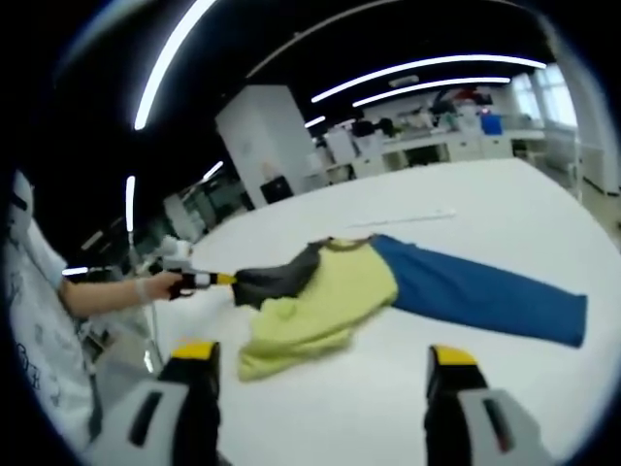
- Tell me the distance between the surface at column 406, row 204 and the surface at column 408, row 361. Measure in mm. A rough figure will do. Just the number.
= 489
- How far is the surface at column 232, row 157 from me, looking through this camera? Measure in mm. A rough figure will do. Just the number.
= 2923
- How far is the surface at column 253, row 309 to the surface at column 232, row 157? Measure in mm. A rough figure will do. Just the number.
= 3308
